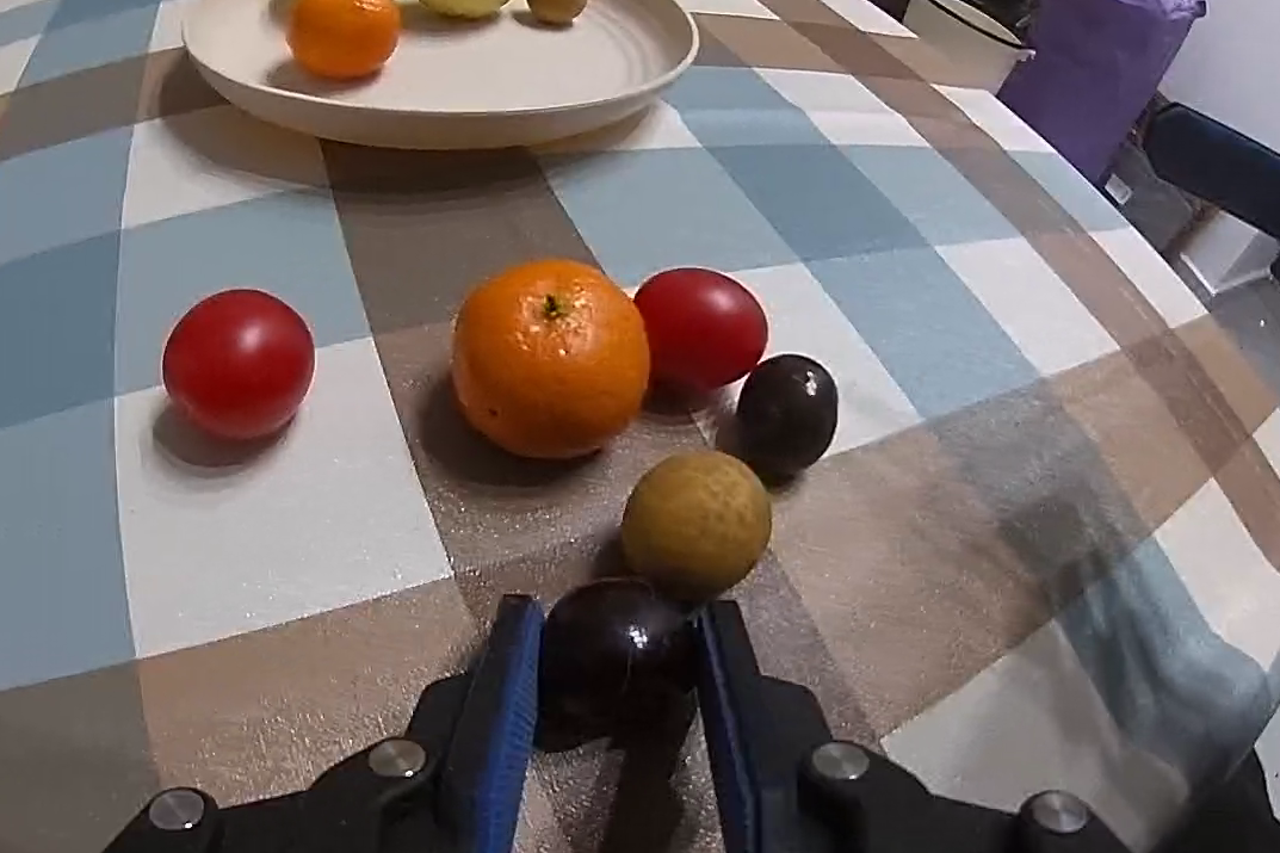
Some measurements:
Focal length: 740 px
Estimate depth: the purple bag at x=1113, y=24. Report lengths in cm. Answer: 99.1
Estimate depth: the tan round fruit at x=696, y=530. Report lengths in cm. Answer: 13.3
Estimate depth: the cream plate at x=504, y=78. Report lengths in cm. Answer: 25.4
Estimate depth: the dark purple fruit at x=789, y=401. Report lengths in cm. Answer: 16.1
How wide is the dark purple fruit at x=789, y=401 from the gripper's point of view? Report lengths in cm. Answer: 2.3
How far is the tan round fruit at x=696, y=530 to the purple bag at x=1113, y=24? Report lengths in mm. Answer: 1479
